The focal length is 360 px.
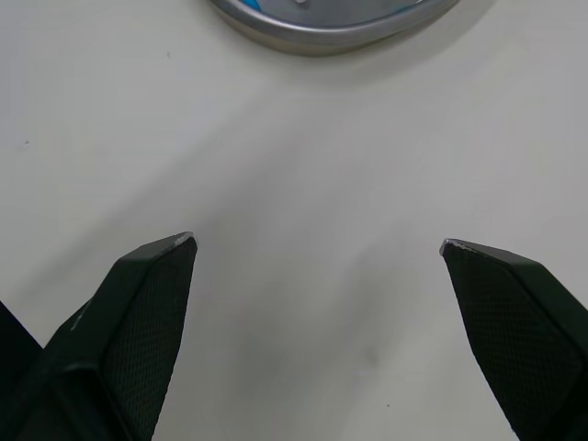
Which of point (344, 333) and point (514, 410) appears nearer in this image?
point (514, 410)

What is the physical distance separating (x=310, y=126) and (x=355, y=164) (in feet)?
0.09

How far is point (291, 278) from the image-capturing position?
0.14 m

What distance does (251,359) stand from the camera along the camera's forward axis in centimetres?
13.1

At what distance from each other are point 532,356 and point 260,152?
121 millimetres

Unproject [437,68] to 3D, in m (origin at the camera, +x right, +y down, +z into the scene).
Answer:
(0.067, -0.072, 0.169)

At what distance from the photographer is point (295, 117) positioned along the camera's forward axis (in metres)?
0.16

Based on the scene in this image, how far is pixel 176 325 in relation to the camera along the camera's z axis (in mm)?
84

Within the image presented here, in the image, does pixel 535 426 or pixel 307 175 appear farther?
pixel 307 175

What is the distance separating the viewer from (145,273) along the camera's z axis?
0.07 metres

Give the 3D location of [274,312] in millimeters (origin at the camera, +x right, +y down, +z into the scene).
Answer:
(-8, 36, 140)

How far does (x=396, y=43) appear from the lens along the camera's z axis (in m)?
0.17

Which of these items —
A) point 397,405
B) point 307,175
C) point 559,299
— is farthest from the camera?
point 307,175

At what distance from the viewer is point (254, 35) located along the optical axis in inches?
6.16

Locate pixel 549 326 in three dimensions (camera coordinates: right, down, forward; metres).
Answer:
(0.043, 0.018, 0.060)

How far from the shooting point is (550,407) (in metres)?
0.06

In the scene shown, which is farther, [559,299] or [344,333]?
[344,333]

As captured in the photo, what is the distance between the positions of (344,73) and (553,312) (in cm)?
13.4

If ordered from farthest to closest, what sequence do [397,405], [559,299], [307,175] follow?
[307,175], [397,405], [559,299]

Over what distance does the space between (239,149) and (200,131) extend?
1.8 centimetres

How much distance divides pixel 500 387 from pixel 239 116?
0.438 ft

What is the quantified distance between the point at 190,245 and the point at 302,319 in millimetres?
63

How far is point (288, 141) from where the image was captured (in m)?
0.16
